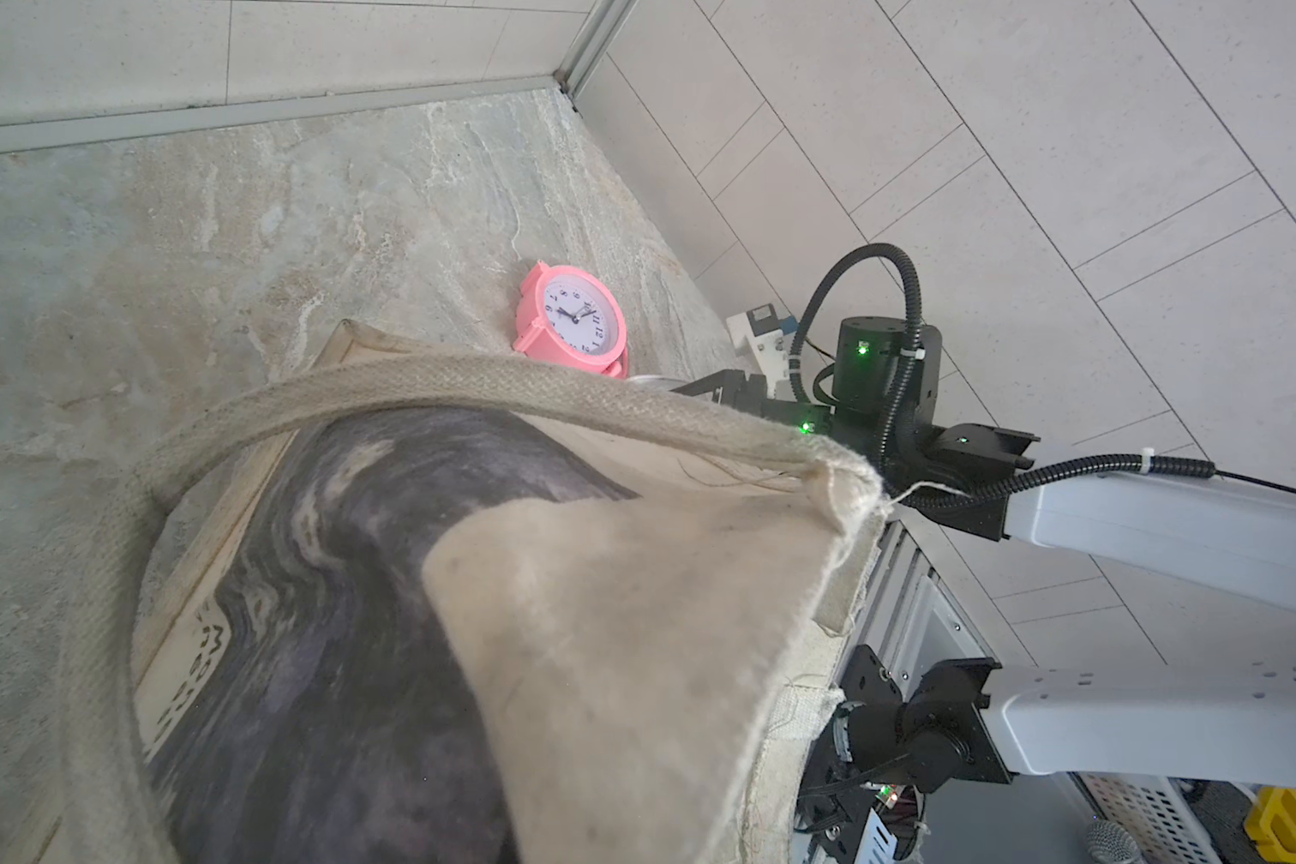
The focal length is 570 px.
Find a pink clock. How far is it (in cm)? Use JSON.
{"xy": [569, 318], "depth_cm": 55.4}
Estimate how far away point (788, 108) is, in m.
0.643
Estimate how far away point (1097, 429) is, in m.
0.588
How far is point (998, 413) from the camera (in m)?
0.634
